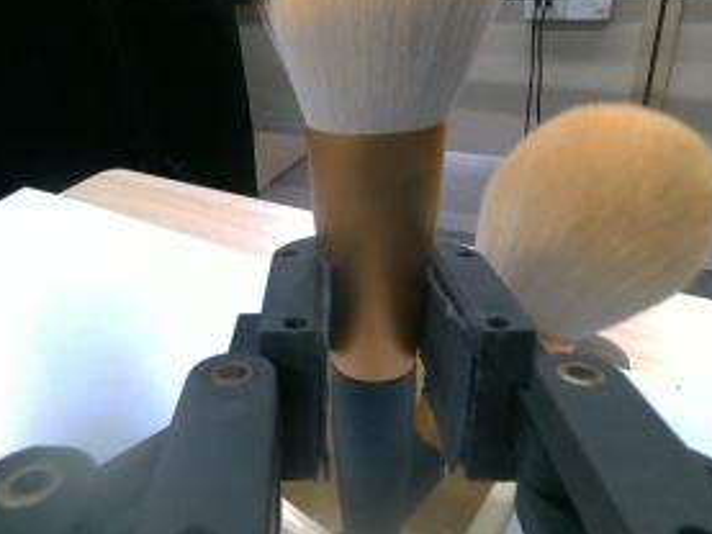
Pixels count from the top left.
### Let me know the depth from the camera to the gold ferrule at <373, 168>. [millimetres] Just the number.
78

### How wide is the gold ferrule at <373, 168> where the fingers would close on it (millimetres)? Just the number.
17

